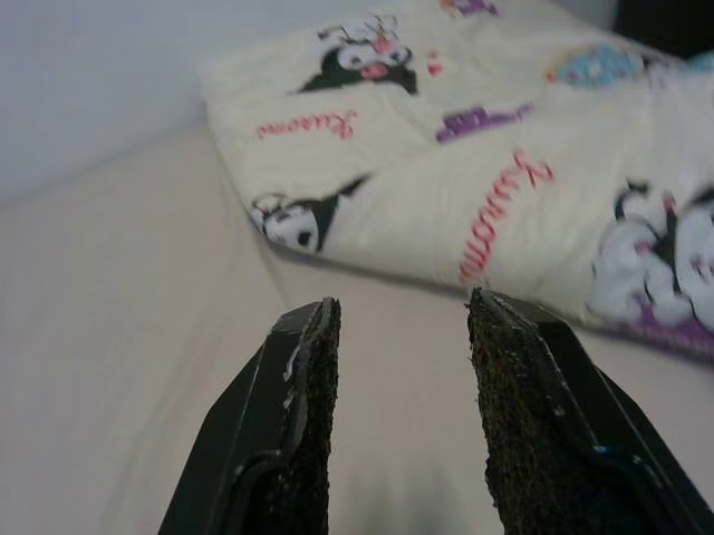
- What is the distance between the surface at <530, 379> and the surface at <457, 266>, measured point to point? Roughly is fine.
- about 35 cm
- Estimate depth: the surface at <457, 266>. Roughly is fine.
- about 42 cm
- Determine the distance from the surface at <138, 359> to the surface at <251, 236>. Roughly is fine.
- about 19 cm
